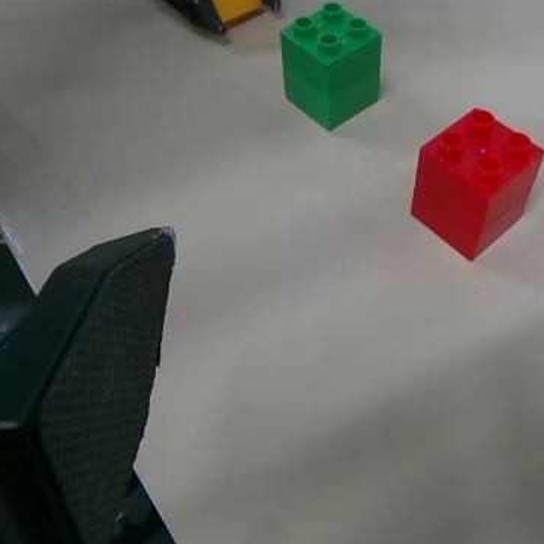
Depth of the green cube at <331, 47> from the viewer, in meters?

Approx. 0.231 meters

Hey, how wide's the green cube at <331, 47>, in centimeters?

Approx. 4.0 centimeters

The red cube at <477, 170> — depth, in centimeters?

Approx. 19.0 centimeters

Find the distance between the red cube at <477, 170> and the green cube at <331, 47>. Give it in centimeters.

Approx. 7.9 centimeters

